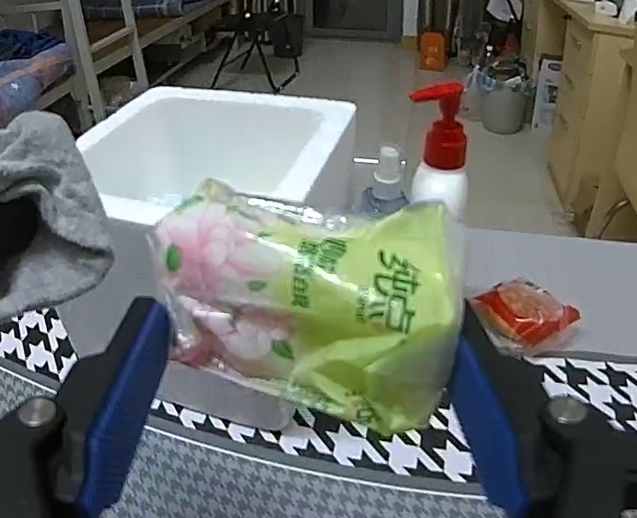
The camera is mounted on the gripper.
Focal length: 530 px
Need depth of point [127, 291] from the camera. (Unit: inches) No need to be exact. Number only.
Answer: 11
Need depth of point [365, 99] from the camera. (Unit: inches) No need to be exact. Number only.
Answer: 109
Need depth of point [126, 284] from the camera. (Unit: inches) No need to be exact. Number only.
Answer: 11
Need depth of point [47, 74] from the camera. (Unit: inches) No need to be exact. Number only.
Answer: 64
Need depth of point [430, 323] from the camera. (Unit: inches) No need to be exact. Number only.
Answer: 4
